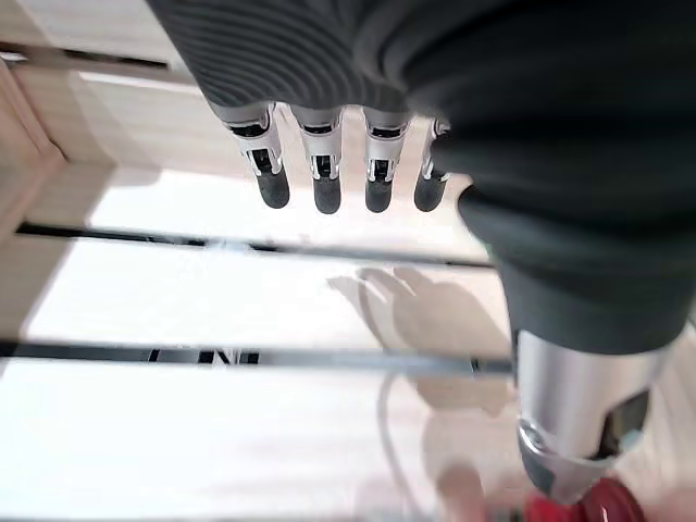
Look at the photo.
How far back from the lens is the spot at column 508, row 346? About 200 millimeters.
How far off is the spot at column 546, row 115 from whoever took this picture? About 47 millimeters.
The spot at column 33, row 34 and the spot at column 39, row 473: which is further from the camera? The spot at column 33, row 34.
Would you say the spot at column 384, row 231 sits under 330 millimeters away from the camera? Yep.
